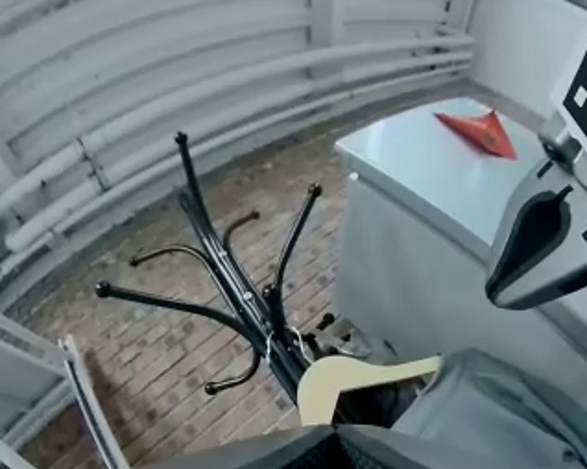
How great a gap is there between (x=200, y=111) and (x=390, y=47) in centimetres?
134.1

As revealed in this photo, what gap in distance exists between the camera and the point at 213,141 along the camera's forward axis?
1.367 metres

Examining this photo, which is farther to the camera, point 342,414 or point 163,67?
point 163,67

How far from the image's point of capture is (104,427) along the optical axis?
0.619 metres

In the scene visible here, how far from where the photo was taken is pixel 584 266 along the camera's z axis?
0.335 feet

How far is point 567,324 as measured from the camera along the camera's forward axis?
0.245 m

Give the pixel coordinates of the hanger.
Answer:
(364, 381)

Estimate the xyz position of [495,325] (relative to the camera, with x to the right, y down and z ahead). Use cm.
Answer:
(32.2, 13.6, 35.8)

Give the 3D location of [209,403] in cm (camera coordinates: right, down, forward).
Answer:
(-27.3, 50.4, 74.5)

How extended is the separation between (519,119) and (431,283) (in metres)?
2.670

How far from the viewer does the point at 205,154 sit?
4.766ft

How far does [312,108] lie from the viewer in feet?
5.437

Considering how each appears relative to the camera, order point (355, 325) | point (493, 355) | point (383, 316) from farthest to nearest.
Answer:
1. point (355, 325)
2. point (383, 316)
3. point (493, 355)

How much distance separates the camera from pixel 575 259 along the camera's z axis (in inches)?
4.24

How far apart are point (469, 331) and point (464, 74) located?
3333 mm

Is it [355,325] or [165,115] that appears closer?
[355,325]

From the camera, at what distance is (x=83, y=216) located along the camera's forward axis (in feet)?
3.668

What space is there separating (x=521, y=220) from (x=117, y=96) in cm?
171.4
